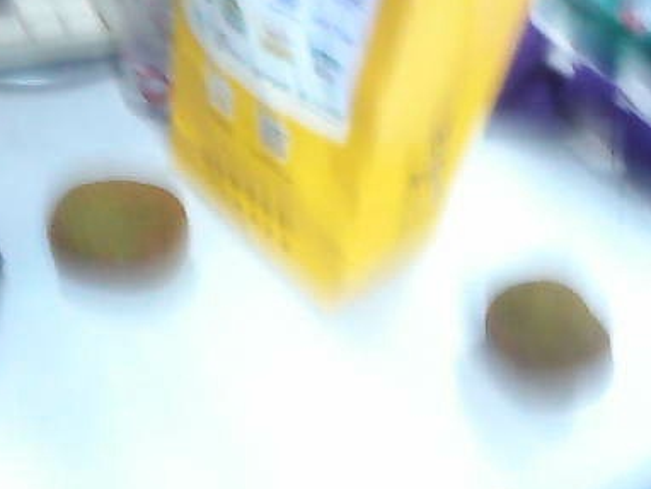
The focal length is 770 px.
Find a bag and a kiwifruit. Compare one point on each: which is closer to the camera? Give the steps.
Bag: pixel (350, 11), depth ≈ 31.9 cm
Kiwifruit: pixel (547, 327), depth ≈ 38.6 cm
Depths: 31.9 < 38.6
Closer: bag
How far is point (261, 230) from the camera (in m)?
0.440
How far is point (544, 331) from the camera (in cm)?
38.5
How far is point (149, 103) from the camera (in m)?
0.515
